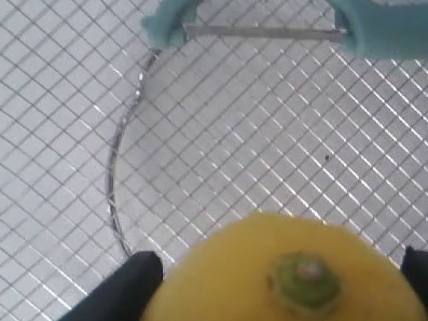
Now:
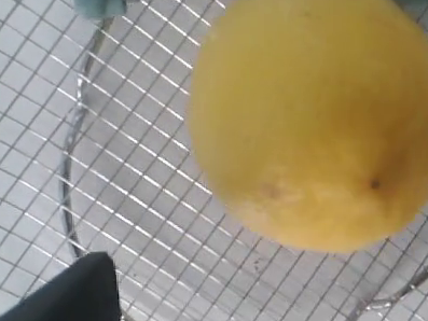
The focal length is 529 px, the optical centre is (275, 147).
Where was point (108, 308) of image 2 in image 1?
on the gripper
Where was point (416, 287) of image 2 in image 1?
hidden
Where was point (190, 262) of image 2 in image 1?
hidden
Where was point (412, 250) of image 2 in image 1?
hidden
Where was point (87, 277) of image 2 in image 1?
on the gripper
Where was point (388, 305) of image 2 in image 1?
out of view
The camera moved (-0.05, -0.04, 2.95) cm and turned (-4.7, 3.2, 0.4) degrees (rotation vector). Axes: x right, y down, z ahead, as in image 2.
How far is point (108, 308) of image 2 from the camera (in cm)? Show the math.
Match in image 1: it moves with the camera, so can't triangulate
Depth ≈ 11.1 cm
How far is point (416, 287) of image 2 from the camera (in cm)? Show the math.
Match in image 1: hidden, so can't triangulate
Depth ≈ 17.0 cm
